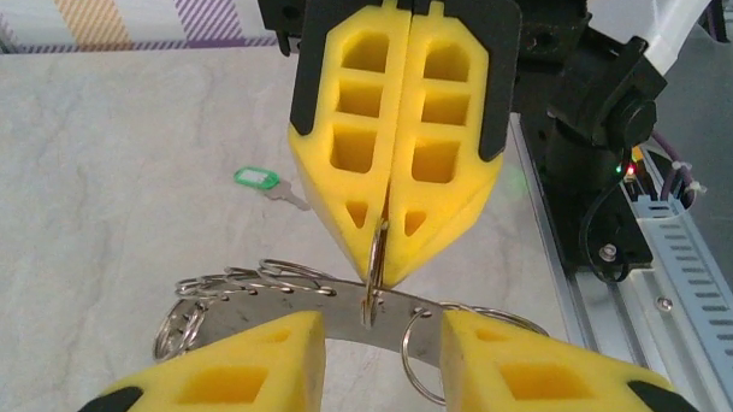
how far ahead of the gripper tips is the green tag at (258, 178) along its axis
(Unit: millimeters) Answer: 340
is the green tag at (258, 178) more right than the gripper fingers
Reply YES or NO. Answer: NO.
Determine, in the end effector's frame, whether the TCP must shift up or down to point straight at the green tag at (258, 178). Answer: down
